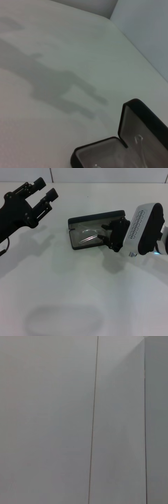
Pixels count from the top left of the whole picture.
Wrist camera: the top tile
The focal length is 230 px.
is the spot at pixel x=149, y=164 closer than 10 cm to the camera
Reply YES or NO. NO
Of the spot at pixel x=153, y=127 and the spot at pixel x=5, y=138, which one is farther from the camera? spot at pixel x=5, y=138
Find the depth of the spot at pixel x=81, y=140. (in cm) 27.3
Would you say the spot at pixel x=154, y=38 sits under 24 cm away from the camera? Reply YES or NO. NO
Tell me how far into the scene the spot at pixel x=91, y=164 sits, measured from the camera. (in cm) 23.4
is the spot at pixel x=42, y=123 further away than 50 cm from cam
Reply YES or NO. NO
